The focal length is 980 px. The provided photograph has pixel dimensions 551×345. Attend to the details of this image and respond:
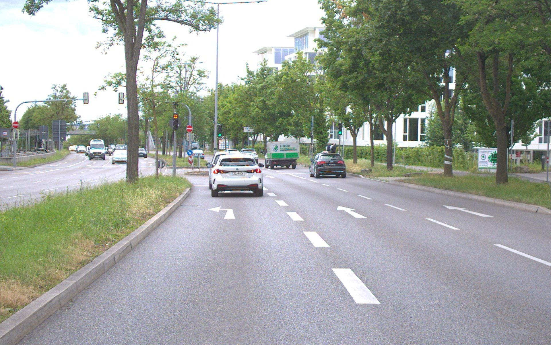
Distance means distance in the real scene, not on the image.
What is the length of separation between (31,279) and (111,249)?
409cm

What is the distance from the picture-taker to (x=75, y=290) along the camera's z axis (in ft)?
33.2

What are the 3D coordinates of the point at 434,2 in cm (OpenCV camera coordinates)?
(542, -555, 3313)

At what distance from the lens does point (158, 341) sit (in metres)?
7.88

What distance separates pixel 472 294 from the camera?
10.9m

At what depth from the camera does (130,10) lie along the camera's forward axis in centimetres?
3425

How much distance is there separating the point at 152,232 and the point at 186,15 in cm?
1638

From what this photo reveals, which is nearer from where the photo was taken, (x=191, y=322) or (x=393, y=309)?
(x=191, y=322)

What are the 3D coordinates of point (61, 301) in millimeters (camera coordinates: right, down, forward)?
(-2002, 1241, 9293)

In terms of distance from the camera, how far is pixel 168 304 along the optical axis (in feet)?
32.4

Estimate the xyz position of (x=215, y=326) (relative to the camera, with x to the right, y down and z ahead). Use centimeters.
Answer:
(-51, 139, 874)

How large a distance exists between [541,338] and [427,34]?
26219mm

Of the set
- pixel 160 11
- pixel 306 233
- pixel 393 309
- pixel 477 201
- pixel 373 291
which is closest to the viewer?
pixel 393 309

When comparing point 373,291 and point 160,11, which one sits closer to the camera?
point 373,291

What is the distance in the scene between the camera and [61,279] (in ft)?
35.3

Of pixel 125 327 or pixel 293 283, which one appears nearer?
pixel 125 327

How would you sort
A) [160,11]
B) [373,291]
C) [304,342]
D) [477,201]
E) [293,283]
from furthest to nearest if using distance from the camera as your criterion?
[160,11] → [477,201] → [293,283] → [373,291] → [304,342]

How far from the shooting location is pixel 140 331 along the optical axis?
27.9 feet

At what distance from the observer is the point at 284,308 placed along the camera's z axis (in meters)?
9.70

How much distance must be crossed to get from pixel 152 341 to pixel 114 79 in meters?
35.7

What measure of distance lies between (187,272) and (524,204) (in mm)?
15261

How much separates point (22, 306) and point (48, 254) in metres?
3.22

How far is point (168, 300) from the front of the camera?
10227 mm
